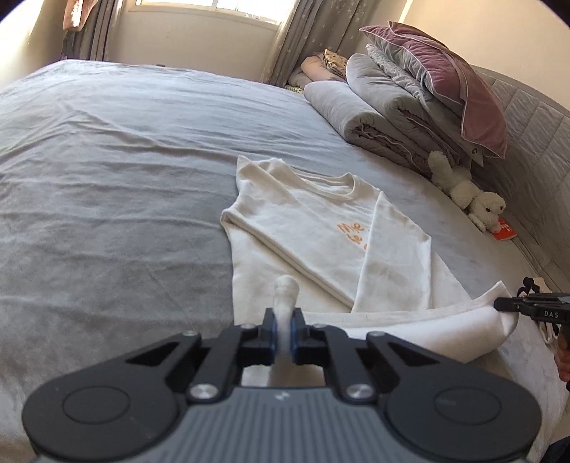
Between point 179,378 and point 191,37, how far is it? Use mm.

2559

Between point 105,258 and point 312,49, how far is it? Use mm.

2496

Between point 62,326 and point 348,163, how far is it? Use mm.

617

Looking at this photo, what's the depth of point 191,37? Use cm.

164.1

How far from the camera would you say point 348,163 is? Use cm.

59.8

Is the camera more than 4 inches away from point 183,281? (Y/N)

Y

